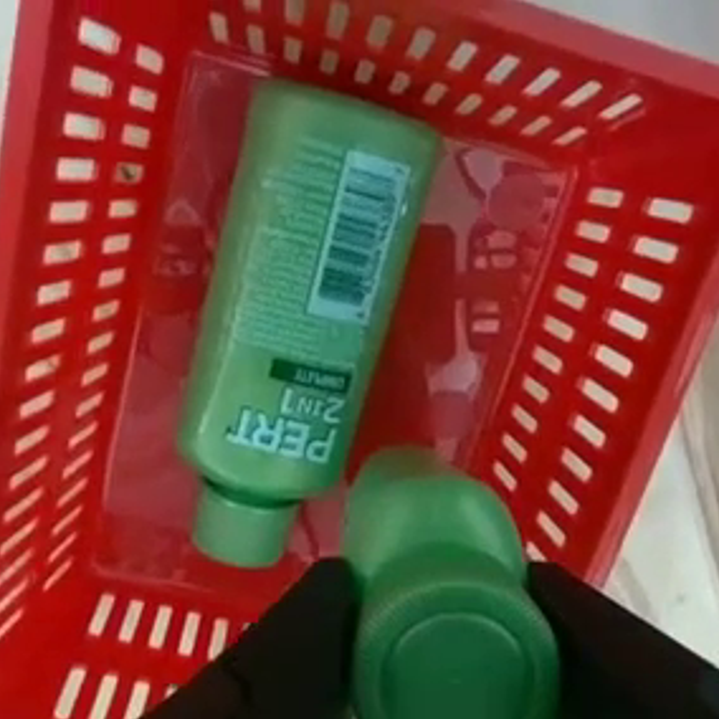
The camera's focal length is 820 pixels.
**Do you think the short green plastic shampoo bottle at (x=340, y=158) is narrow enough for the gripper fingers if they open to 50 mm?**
Yes

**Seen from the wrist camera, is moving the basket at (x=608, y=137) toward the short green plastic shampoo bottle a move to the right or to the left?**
Left

